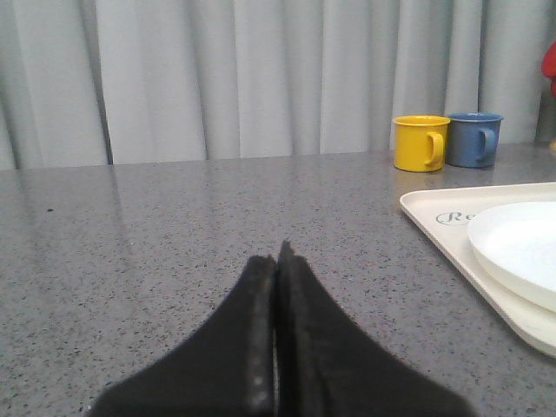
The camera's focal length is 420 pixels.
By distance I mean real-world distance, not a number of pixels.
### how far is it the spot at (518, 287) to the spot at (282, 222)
Close to 22 centimeters.

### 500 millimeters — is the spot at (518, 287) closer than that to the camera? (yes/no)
yes

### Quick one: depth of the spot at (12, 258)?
Close to 39 centimeters.

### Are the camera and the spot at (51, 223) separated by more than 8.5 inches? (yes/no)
yes

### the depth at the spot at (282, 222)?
44 centimeters from the camera.

